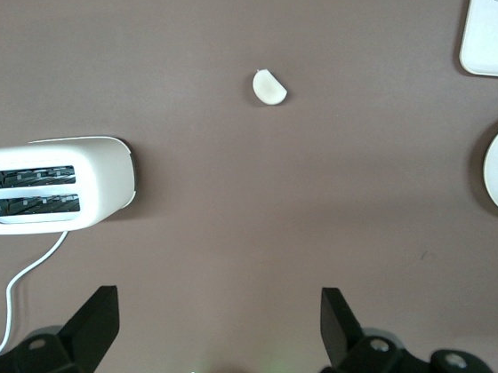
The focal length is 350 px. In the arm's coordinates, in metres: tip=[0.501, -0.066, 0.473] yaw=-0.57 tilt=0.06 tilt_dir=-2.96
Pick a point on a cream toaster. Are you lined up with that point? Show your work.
Cream toaster: pixel (44, 194)
Spot straight below the gripper: (246, 178)
Gap right in the image ~ -0.296 m
Gap up in the image ~ -0.002 m
Image right, in the arm's axes = (cos(yaw), sin(yaw)) = (cos(-0.57), sin(-0.57)) = (0.842, -0.540)
Image up, in the arm's axes = (-sin(yaw), cos(yaw)) = (0.540, 0.842)
Move = gap right * image right + gap up * image up = -0.296 * (0.842, -0.540) + (-0.002) * (0.540, 0.842) = (-0.250, 0.158) m
Target = tip + move = (0.501, -0.066) + (-0.250, 0.158) = (0.251, 0.092) m
Distance to move = sqrt((-0.250)**2 + 0.158**2) = 0.296 m
Lined up (within 0.02 m)? 0.296 >= 0.02, so no
